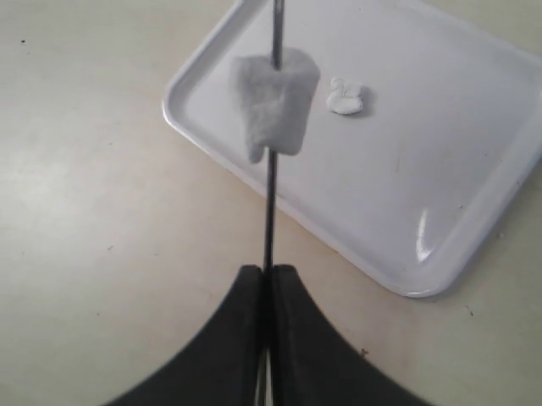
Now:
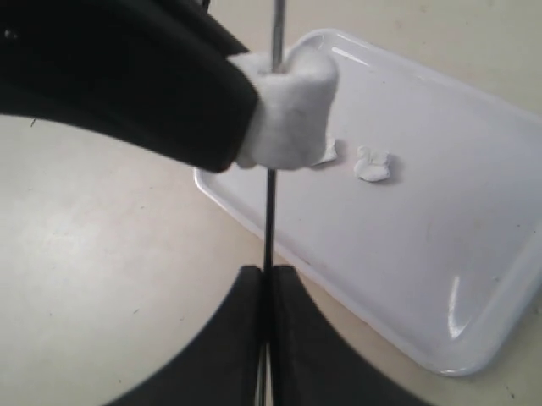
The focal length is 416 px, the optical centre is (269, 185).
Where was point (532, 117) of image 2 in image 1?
[507, 45]
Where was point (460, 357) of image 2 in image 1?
[424, 279]
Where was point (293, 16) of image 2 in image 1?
out of view
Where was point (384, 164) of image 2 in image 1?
[357, 96]
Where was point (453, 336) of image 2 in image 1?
[419, 260]
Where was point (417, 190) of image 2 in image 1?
[390, 122]
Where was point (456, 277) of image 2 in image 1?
[424, 205]
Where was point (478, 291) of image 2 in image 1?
[444, 218]
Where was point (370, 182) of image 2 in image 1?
[343, 115]
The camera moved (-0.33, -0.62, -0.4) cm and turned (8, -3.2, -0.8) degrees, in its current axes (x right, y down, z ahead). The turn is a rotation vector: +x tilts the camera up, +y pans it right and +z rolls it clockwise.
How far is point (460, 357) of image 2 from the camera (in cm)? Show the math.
Same point in image 1: (424, 279)
Lens distortion: small
Corrected for the turn = (424, 279) rotated by (-8, 3.2, 0.8) degrees = (457, 348)
Disparity in y = 348 − 357 = -9 px, too small to triangulate
Depth by eye ≈ 25.9 cm
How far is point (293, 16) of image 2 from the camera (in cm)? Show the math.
Same point in image 1: out of view, so can't triangulate
Depth by eye ≈ 41.9 cm
